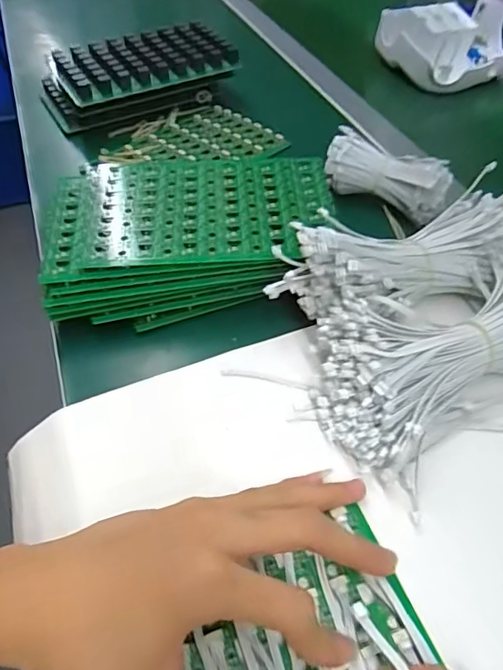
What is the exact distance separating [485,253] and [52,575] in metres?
0.33

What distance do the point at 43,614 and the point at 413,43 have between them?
0.65 metres

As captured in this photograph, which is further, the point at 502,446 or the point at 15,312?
the point at 15,312

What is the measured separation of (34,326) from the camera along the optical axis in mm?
1865

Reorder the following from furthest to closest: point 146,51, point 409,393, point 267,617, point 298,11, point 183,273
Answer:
point 298,11 → point 146,51 → point 183,273 → point 409,393 → point 267,617

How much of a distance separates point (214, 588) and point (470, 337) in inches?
7.88

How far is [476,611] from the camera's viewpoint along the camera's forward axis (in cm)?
24.5

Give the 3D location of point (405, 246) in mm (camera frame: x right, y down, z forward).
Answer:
(104, -60, 339)

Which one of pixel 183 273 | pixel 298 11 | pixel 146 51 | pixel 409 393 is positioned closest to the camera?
pixel 409 393

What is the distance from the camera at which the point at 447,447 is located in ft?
0.97

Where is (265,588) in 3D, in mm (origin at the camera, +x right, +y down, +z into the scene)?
(6, 103, 205)

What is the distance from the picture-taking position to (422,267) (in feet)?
1.11

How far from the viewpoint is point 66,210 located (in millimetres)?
386

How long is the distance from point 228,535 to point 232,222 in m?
0.23

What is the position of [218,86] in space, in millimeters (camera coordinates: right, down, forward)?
(-38, -289, 587)

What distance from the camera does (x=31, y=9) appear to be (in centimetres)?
82.8

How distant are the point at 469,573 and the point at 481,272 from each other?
19.7 centimetres

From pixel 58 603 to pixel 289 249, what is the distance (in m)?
0.24

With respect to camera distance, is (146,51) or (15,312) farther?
(15,312)

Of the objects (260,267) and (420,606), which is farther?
(260,267)

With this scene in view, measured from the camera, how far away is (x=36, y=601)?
21.5 centimetres

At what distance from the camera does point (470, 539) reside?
266 mm

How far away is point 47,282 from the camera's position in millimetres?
342
